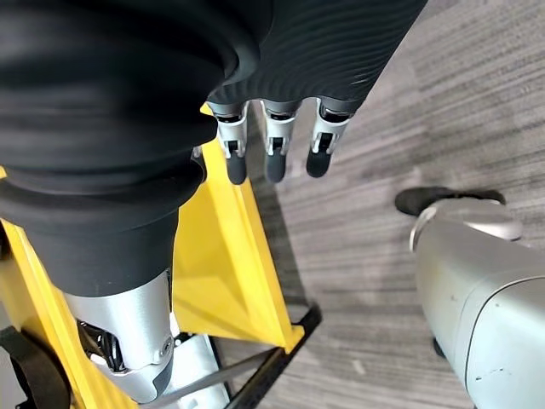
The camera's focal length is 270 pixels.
* **distance the surface at (263, 388) to the surface at (493, 325):** 479 millimeters
* **nearer the camera, the surface at (370, 96) or the surface at (32, 107):** the surface at (32, 107)
* **farther one between the surface at (324, 313) and the surface at (249, 189):** the surface at (324, 313)
* **the surface at (493, 325) depth (from camera):** 148 millimeters
* **the surface at (263, 388) distance from lens:** 526 millimeters
* **distance camera to the surface at (120, 36):** 40 millimeters
